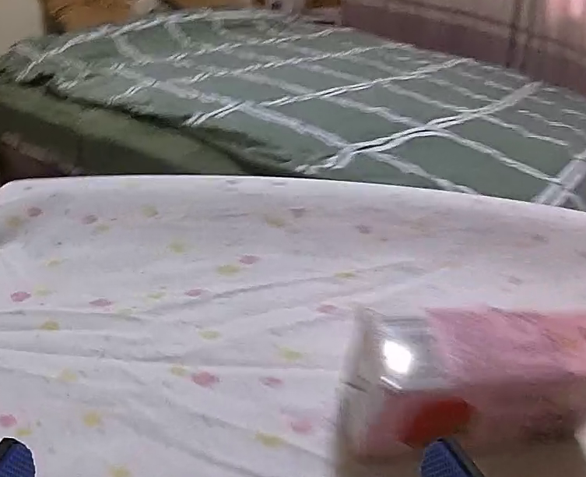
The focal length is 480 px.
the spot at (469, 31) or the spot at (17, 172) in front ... The spot at (17, 172).
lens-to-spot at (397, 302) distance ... 0.9 feet.
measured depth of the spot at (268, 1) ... 9.9 feet.
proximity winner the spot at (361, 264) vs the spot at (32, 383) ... The spot at (32, 383).
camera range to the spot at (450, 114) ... 4.1 feet.
